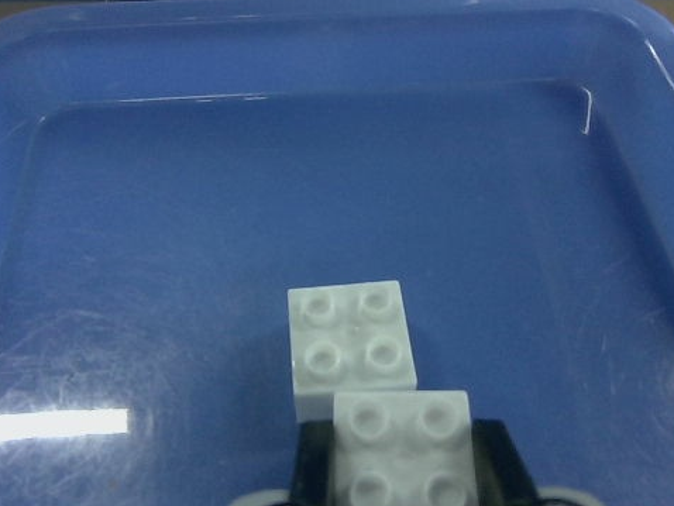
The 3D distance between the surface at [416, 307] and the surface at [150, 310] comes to 0.082m.
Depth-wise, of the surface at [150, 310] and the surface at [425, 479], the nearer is the surface at [425, 479].
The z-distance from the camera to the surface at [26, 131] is 0.244m.
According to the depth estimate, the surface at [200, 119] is 0.251m from the camera.
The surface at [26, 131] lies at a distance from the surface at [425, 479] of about 0.193m.
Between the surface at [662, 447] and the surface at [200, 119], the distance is 0.191m.
